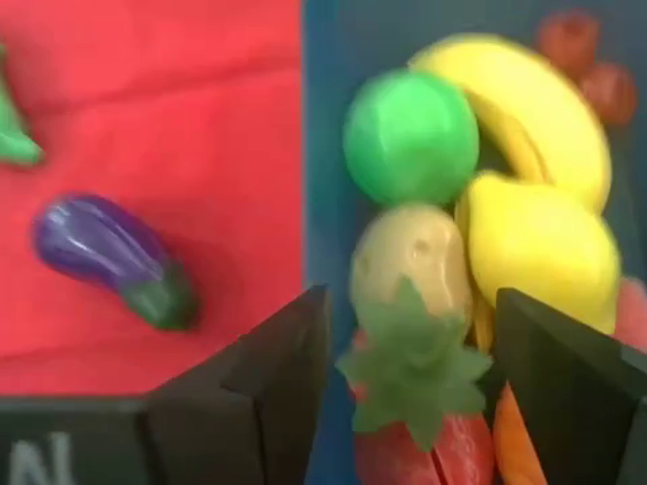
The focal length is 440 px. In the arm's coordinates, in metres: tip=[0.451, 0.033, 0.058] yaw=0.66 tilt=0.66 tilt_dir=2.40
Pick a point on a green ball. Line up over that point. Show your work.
Green ball: pixel (410, 138)
Spot straight below the gripper: (419, 317)
Offset right in the image: about -0.002 m
Offset up in the image: about 0.060 m
Image right, in the arm's axes = (cos(yaw), sin(yaw)) = (cos(0.66), sin(0.66)) = (0.790, 0.613)
Image up, in the arm's axes = (-sin(yaw), cos(yaw)) = (-0.613, 0.790)
Move = offset right * image right + offset up * image up = -0.002 * (0.790, 0.613) + 0.060 * (-0.613, 0.790) = (-0.038, 0.046) m
New position = tip + move = (0.451, 0.033) + (-0.038, 0.046) = (0.413, 0.079) m
Length of the move = sqrt((-0.038)^2 + 0.046^2) = 0.060 m
Already lined up (within 0.02 m)? 0.060 >= 0.02, so no
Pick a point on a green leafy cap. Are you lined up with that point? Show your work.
Green leafy cap: pixel (417, 403)
Spot straight below the gripper: (419, 317)
Offset right in the image: about -0.002 m
Offset up in the image: about -0.022 m
Image right, in the arm's axes = (cos(yaw), sin(yaw)) = (cos(0.66), sin(0.66)) = (0.790, 0.613)
Image up, in the arm's axes = (-sin(yaw), cos(yaw)) = (-0.613, 0.790)
Move = offset right * image right + offset up * image up = -0.002 * (0.790, 0.613) + (-0.022) * (-0.613, 0.790) = (0.012, -0.019) m
New position = tip + move = (0.451, 0.033) + (0.012, -0.019) = (0.463, 0.014) m
Length of the move = sqrt(0.012^2 + (-0.019)^2) = 0.022 m
Lined up (within 0.02 m)? 0.022 >= 0.02, so no
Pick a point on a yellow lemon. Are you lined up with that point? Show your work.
Yellow lemon: pixel (538, 243)
Spot straight below the gripper: (419, 317)
Offset right in the image: about 0.036 m
Offset up in the image: about 0.024 m
Image right, in the arm's axes = (cos(yaw), sin(yaw)) = (cos(0.66), sin(0.66)) = (0.790, 0.613)
Image up, in the arm's axes = (-sin(yaw), cos(yaw)) = (-0.613, 0.790)
Move = offset right * image right + offset up * image up = 0.036 * (0.790, 0.613) + 0.024 * (-0.613, 0.790) = (0.014, 0.041) m
New position = tip + move = (0.451, 0.033) + (0.014, 0.041) = (0.465, 0.074) m
Length of the move = sqrt(0.014^2 + 0.041^2) = 0.043 m
Lined up (within 0.02 m)? 0.043 >= 0.02, so no
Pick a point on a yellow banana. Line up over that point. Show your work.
Yellow banana: pixel (538, 109)
Spot straight below the gripper: (419, 317)
Offset right in the image: about 0.043 m
Offset up in the image: about 0.074 m
Image right, in the arm's axes = (cos(yaw), sin(yaw)) = (cos(0.66), sin(0.66)) = (0.790, 0.613)
Image up, in the arm's axes = (-sin(yaw), cos(yaw)) = (-0.613, 0.790)
Move = offset right * image right + offset up * image up = 0.043 * (0.790, 0.613) + 0.074 * (-0.613, 0.790) = (-0.011, 0.085) m
New position = tip + move = (0.451, 0.033) + (-0.011, 0.085) = (0.440, 0.118) m
Length of the move = sqrt((-0.011)^2 + 0.085^2) = 0.086 m
Already lined up (within 0.02 m)? 0.086 >= 0.02, so no
